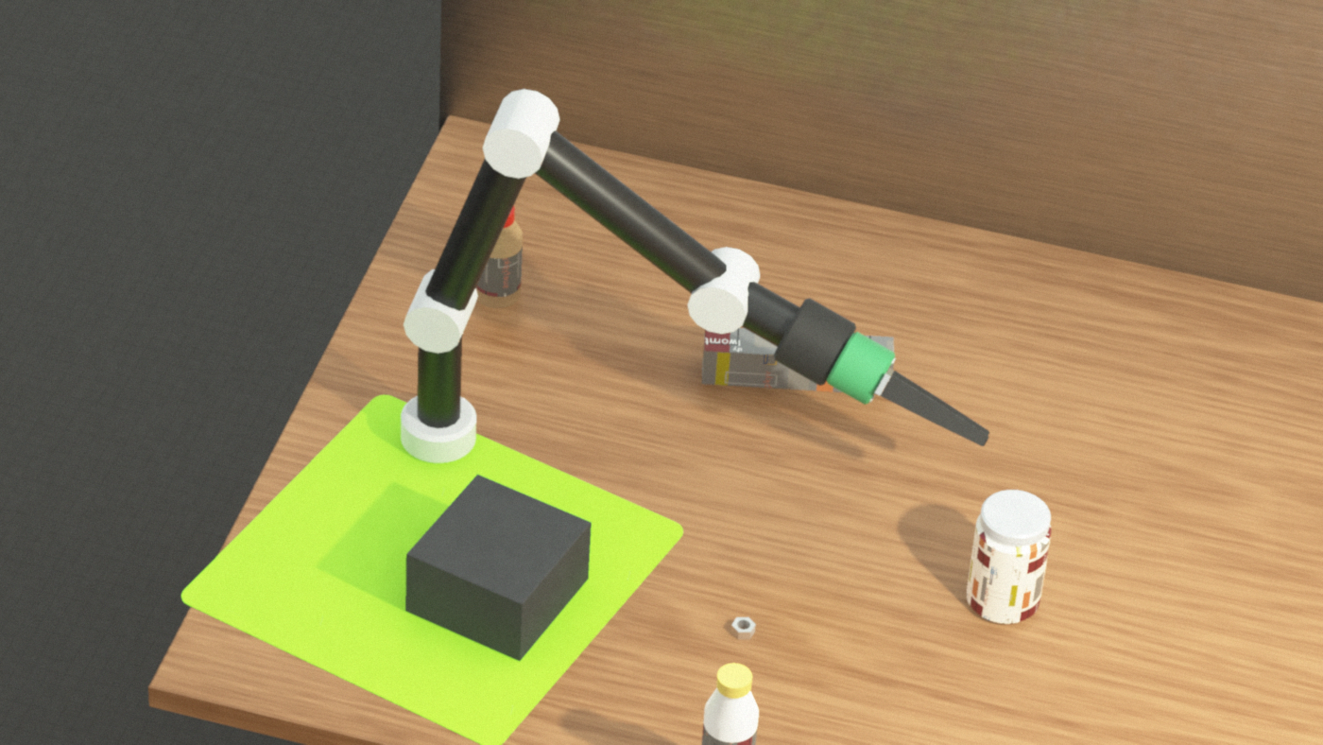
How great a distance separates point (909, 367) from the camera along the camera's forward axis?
4.025 m

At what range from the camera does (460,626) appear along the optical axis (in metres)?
3.704

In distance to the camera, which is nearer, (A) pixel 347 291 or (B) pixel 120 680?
(B) pixel 120 680

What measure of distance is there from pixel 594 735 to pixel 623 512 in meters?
0.291

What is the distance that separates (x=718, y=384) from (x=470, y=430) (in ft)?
0.886

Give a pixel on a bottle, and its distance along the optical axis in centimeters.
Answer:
(731, 709), 349.5 centimeters

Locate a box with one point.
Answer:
(498, 566)

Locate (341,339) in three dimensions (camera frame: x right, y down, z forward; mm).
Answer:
(-319, -32, 4012)

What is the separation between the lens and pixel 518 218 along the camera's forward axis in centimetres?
416.7

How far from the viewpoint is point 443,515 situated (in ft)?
12.210

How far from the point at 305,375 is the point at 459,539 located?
1412 millimetres

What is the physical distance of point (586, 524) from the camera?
12.214ft

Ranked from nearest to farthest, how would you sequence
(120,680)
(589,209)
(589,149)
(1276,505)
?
(589,209) < (1276,505) < (589,149) < (120,680)

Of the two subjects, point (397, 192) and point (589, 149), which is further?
point (397, 192)

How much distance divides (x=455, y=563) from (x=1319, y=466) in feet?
2.888

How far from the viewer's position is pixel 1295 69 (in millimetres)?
3957

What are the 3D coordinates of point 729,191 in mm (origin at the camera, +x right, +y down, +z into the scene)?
(71, -190, 4219)

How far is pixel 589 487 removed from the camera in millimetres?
3870

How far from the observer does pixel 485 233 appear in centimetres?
369.5
